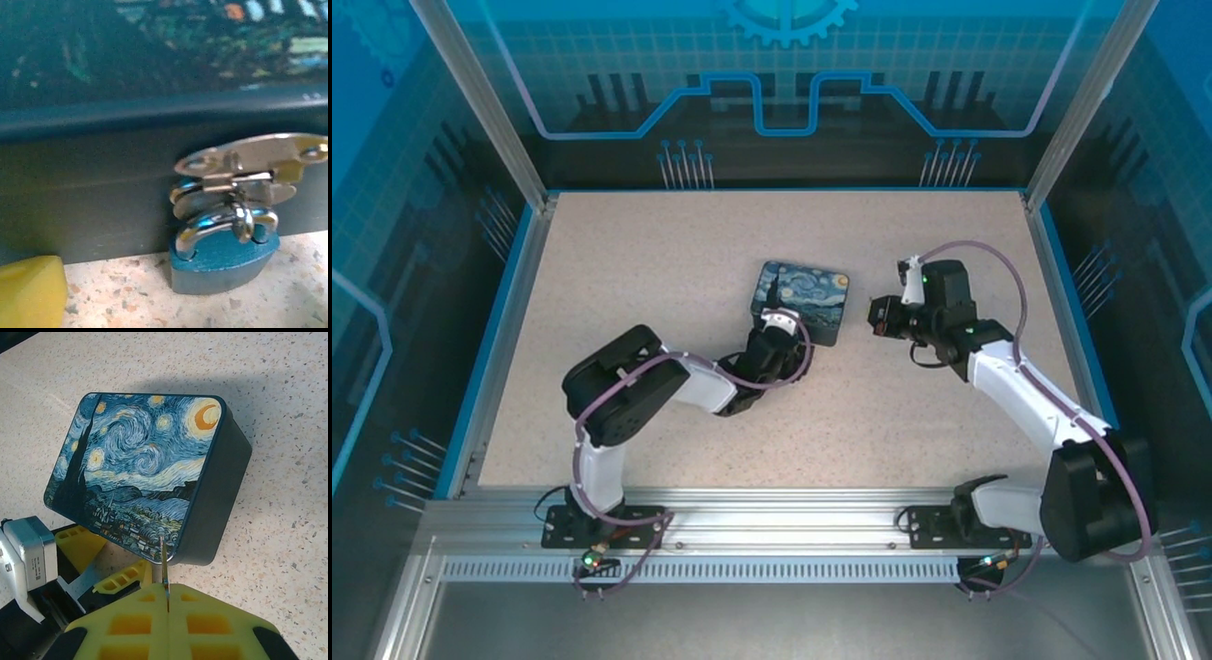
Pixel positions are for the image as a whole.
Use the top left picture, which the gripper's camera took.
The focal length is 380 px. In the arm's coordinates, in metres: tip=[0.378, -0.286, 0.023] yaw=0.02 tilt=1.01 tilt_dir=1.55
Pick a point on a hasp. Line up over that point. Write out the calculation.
Hasp: at (259, 155)
Spot straight below the gripper: (197, 277)
Error right in the picture: about 0.005 m
Error up in the picture: about 0.008 m
Picture right, in the arm's axes = (cos(yaw), sin(yaw)) = (cos(0.02), sin(0.02)) = (1.000, 0.020)
Picture up, in the arm's axes = (-sin(yaw), cos(yaw)) = (-0.020, 1.000)
Move = error right * picture right + error up * picture up = 0.005 * (1.000, 0.020) + 0.008 * (-0.020, 1.000) = (0.005, 0.008) m
New position = tip + move = (0.378, -0.286) + (0.005, 0.008) = (0.383, -0.278) m
Distance to move = sqrt(0.005^2 + 0.008^2) = 0.009 m
Lined up to begin with (within 0.02 m)? 0.009 < 0.02, so yes
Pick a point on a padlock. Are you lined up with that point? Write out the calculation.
Padlock: at (222, 258)
Spot straight below the gripper: (197, 277)
Error right in the picture: about 0.004 m
Error up in the picture: about 0.001 m
Picture right, in the arm's axes = (cos(yaw), sin(yaw)) = (cos(0.02), sin(0.02)) = (1.000, 0.020)
Picture up, in the arm's axes = (-sin(yaw), cos(yaw)) = (-0.020, 1.000)
Move = error right * picture right + error up * picture up = 0.004 * (1.000, 0.020) + 0.001 * (-0.020, 1.000) = (0.004, 0.001) m
New position = tip + move = (0.378, -0.286) + (0.004, 0.001) = (0.382, -0.285) m
Distance to move = sqrt(0.004^2 + 0.001^2) = 0.004 m
Lined up (within 0.02 m)? 0.004 < 0.02, so yes
